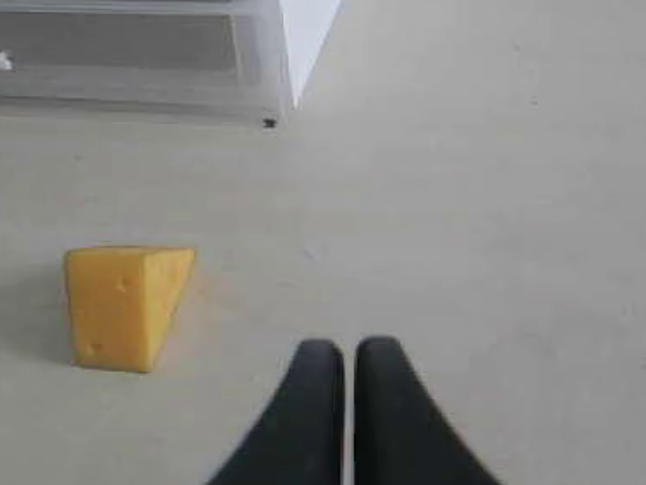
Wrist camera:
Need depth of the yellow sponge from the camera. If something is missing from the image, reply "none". 34.4 centimetres
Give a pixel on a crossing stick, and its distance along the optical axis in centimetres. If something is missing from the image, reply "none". none
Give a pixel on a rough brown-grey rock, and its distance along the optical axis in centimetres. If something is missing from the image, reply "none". none
